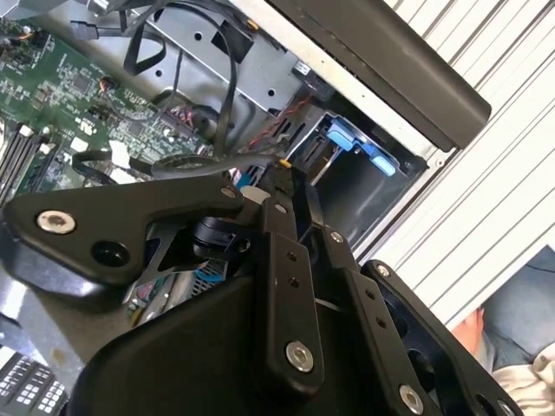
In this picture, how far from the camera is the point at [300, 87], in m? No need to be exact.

The point at [300, 87] sits about 0.24 m away.

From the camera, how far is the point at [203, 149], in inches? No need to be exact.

The camera is 13 in from the point at [203, 149].

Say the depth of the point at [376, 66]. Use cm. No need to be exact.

Somewhere near 17 cm.

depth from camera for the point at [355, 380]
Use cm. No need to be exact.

It's about 7 cm away.

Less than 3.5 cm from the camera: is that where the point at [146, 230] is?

no

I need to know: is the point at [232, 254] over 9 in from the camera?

no

